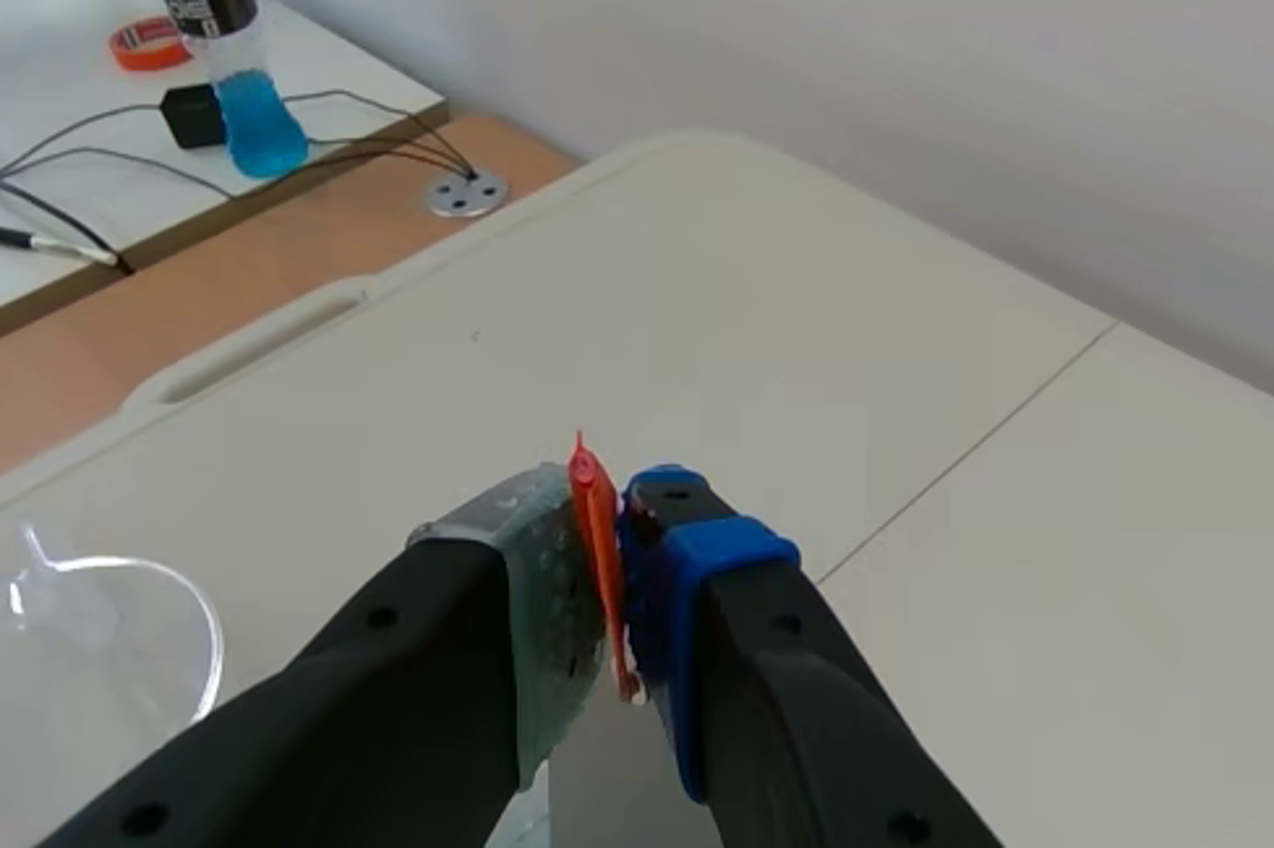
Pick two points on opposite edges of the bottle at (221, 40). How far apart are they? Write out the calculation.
Physical size ≈ 5.7 cm
Opposite edges: (195, 52), (257, 25)
Size in the image = √((257 − 195)² + (52 − 25)²) = 68 px
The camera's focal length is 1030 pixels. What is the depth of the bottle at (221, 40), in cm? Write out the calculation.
Distance = focal length × physical size ÷ size in the image = 1030 × 5.7 ÷ 68 = 86.3 cm
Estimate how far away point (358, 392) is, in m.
0.43
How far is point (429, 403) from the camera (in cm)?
42.4
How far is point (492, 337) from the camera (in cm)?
44.8
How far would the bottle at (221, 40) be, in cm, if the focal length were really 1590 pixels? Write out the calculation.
Distance = focal length × physical size ÷ size in the image = 1590 × 5.7 ÷ 68 = 133.3 cm
